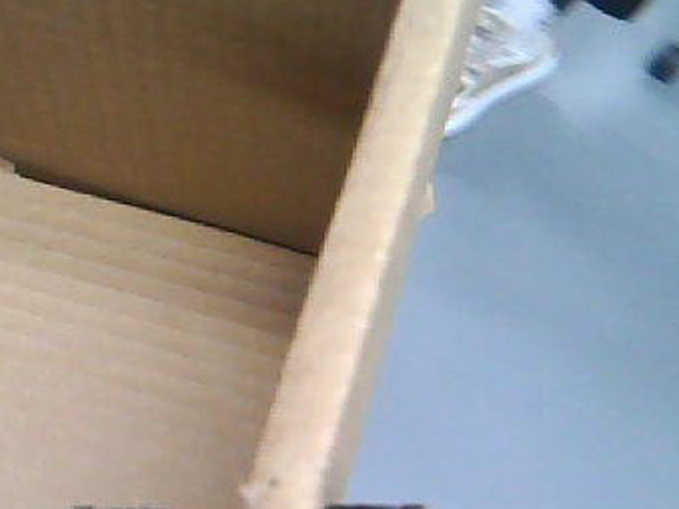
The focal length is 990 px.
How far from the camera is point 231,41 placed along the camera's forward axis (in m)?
0.24

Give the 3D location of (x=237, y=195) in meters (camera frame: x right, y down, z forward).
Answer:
(-0.031, -0.018, 0.299)

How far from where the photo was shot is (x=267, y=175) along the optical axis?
291 millimetres

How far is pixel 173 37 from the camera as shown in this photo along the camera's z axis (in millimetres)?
242

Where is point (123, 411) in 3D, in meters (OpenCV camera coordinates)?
(-0.067, 0.049, 0.300)

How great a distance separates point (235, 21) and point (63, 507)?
0.15 m

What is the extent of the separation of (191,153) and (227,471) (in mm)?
104

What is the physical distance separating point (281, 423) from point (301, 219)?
20.5 cm

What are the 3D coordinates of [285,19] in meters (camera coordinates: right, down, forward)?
(-0.013, -0.056, 0.237)

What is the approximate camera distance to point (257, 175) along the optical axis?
0.953 ft

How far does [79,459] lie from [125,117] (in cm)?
10.2

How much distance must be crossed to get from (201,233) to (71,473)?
0.291 ft

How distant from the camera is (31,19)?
26.0 cm

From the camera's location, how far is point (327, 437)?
0.363 feet

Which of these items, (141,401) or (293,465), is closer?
(293,465)

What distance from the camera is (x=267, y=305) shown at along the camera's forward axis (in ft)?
1.09

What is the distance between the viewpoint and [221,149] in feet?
0.93

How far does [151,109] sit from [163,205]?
0.158 ft

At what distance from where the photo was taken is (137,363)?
1.021 feet
